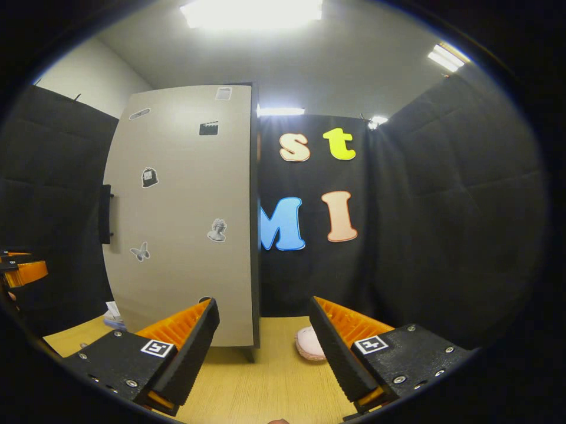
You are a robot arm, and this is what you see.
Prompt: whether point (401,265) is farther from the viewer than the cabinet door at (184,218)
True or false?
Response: True.

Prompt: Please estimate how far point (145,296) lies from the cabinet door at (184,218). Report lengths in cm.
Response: 22.2 cm.

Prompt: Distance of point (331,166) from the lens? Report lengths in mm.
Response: 1072 mm.

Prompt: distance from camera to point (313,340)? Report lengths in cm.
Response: 41.6 cm.

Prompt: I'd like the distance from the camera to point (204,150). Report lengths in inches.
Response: 13.4 in.

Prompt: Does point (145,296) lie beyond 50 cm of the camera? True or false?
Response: False.

